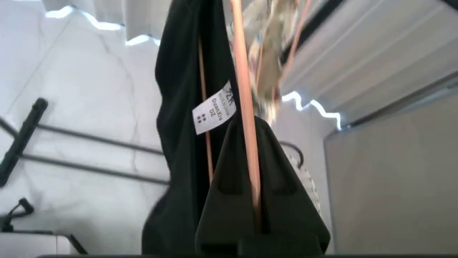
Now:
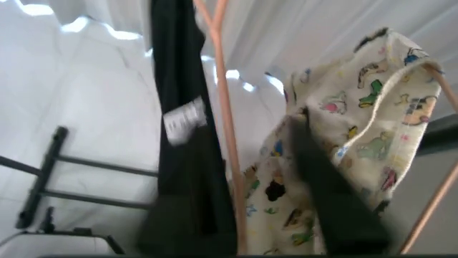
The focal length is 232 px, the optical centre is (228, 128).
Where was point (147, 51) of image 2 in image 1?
[128, 41]
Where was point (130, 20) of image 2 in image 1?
[113, 11]
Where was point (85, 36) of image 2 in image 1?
[69, 23]
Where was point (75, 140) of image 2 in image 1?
[53, 112]
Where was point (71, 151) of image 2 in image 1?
[50, 121]
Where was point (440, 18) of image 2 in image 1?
[360, 16]
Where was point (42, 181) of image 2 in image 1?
[19, 146]
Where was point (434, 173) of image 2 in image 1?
[370, 149]
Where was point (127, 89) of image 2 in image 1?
[106, 72]
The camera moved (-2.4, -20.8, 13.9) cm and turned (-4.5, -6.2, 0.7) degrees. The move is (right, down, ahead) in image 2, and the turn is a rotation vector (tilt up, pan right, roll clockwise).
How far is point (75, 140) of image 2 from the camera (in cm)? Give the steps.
Same point in image 1: (53, 112)
Lens distortion: small
With the camera's turn undone = (53, 112) rotated by (4.5, 6.2, -0.7) degrees = (88, 97)
Shift in y = 97 - 140 = -43 px
Pixels from centre = 97 - 128 = -31 px
Depth = (focal length * move down - pixels from centre * move ahead) / shift = (232 * (-20.8) - (-31) * 13.9) / (-43) = (-4825.6 - (-430.9)) / (-43) = -4394.7 / (-43) = 102.2 cm
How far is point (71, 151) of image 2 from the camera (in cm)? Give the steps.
Same point in image 1: (50, 121)
Lens distortion: small
With the camera's turn undone = (50, 121) rotated by (4.5, 6.2, -0.7) degrees = (86, 106)
Shift in y = 106 - 151 = -45 px
Pixels from centre = 106 - 128 = -22 px
Depth = (focal length * move down - pixels from centre * move ahead) / shift = (232 * (-20.8) - (-22) * 13.9) / (-45) = (-4825.6 - (-305.8)) / (-45) = -4519.8 / (-45) = 100.4 cm
